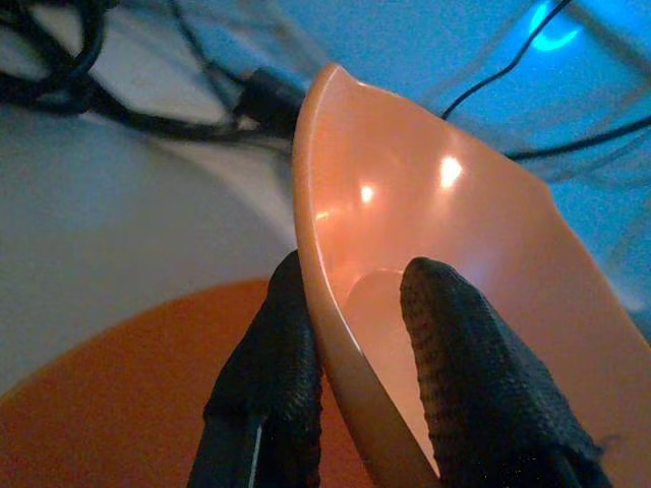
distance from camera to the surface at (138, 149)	9.6 in
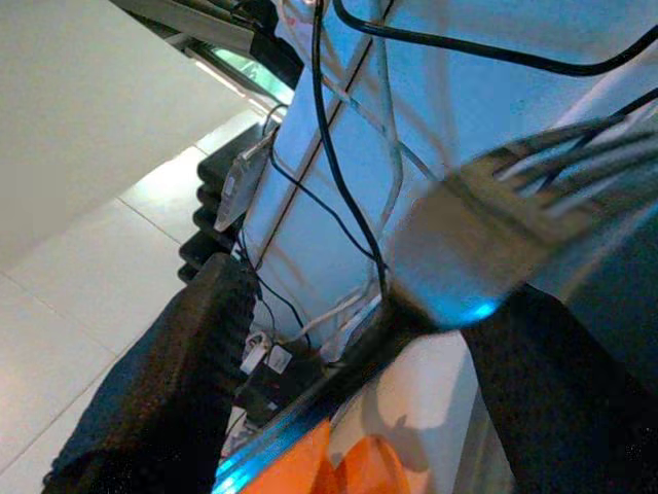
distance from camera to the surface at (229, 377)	3.0 in
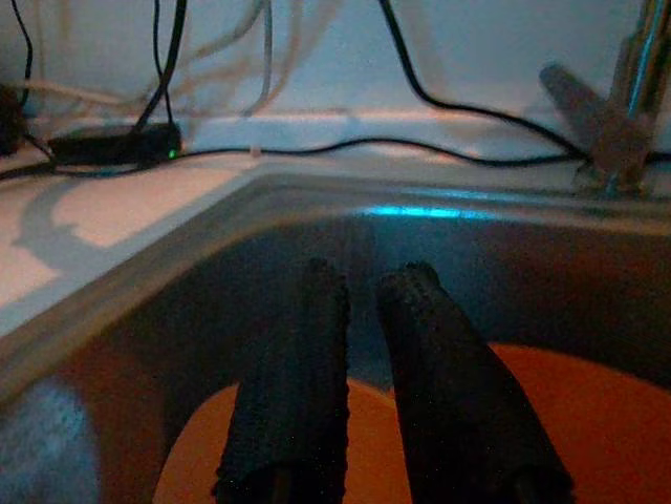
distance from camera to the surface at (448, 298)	3.2 in
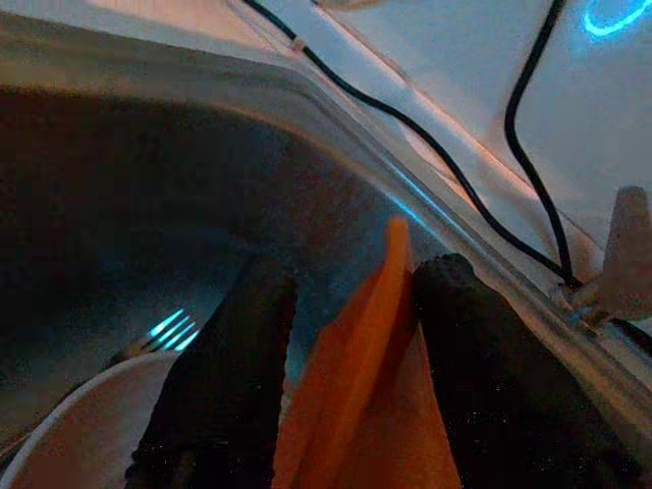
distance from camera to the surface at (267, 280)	3.2 in
